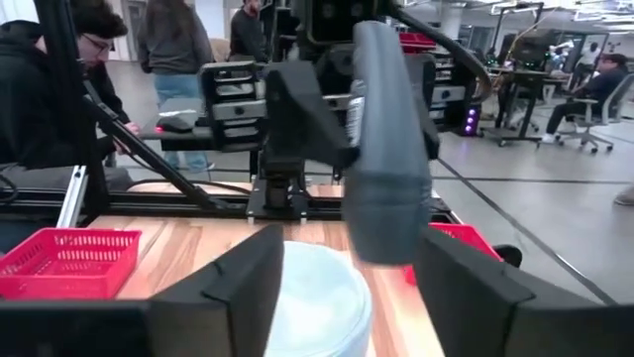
Can you tell how far the surface at <179, 143> is from the camera? Use centimeters. Return JSON. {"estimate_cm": 98}
Depth of the surface at <40, 207> from the viewer? Use centimeters. Return JSON. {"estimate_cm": 64}
Distance from the surface at <179, 143> to the surface at <600, 221>? Use centimeters. Return JSON. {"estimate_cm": 323}
Guess how far the surface at <584, 248> is from the lens. Use centimeters. Return JSON. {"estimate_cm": 225}
Measured from the camera, is the surface at <173, 138> farther than the surface at <480, 217>? Return JSON. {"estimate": false}
How far is the surface at <537, 234> from me, looking through this camera? Use centimeters. Return JSON. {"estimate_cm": 238}
Say the depth of the surface at <600, 221>. Use centimeters. Return JSON. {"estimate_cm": 262}
